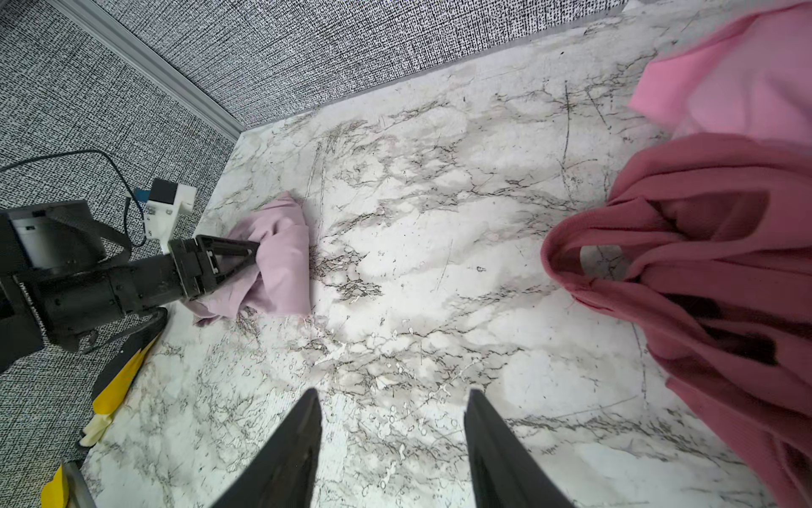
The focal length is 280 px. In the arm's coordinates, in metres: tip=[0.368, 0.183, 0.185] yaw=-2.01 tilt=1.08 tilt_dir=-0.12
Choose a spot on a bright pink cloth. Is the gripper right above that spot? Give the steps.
Bright pink cloth: at (725, 80)
Where the gripper would land: (500, 412)
Error right in the picture ≈ 0.175 m
Error up in the picture ≈ 0.155 m
Picture right, in the arm's axes = (cos(yaw), sin(yaw)) = (cos(-2.01), sin(-2.01)) = (-0.425, -0.905)
Picture up, in the arm's axes = (-sin(yaw), cos(yaw)) = (0.905, -0.425)
Move = error right * picture right + error up * picture up = 0.175 * (-0.425, -0.905) + 0.155 * (0.905, -0.425) = (0.066, -0.224) m
Target = tip + move = (0.368, 0.183) + (0.066, -0.224) = (0.434, -0.041) m
Length of the move = sqrt(0.066^2 + (-0.224)^2) = 0.234 m
Lined up (within 0.02 m)? 0.234 >= 0.02, so no
